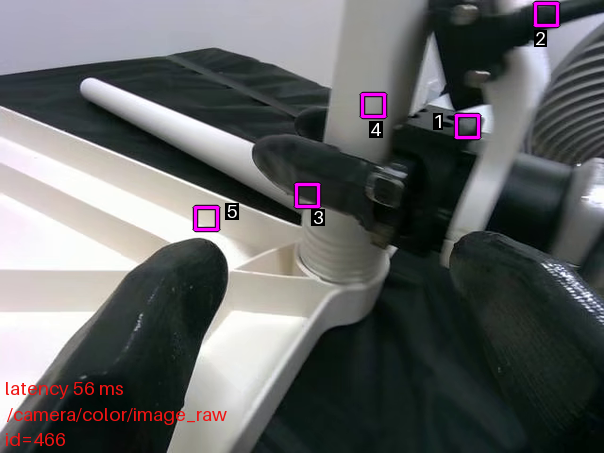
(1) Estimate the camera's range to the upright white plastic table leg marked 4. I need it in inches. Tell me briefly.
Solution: The camera is 6.1 inches from the upright white plastic table leg marked 4.
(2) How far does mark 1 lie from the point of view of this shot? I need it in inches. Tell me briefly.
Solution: Somewhere near 5.8 inches.
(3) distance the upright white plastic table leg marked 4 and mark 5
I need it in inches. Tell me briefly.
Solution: Roughly 5.3 inches.
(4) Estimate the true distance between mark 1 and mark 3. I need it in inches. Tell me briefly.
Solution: Approximately 2.7 inches.
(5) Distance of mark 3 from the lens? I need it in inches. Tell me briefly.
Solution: Roughly 6.7 inches from the viewpoint.
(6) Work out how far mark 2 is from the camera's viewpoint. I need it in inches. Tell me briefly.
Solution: Mark 2 sits about 4.4 inches away.
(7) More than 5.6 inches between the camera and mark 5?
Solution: yep
